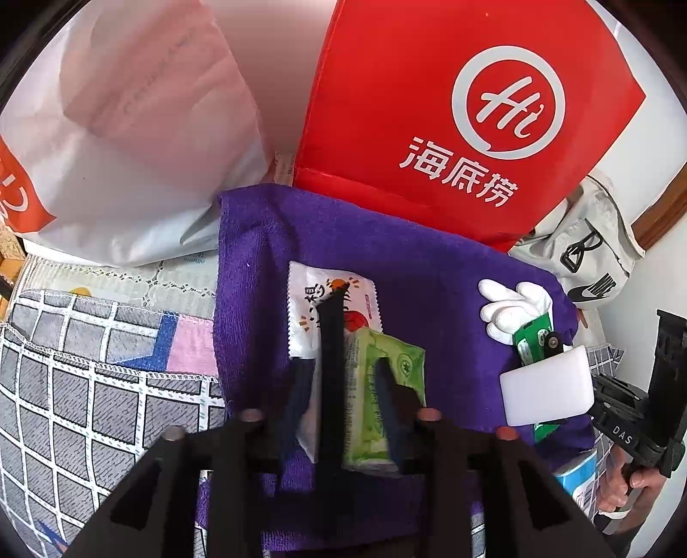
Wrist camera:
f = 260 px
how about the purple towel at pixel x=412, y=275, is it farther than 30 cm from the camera no
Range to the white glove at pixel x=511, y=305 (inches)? 8.0 in
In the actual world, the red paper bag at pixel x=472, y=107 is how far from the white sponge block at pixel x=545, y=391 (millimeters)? 201 mm
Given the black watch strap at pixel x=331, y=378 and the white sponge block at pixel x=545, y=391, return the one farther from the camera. the white sponge block
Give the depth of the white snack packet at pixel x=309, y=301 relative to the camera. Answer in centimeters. 16.8 cm
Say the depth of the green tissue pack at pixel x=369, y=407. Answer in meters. 0.116 m
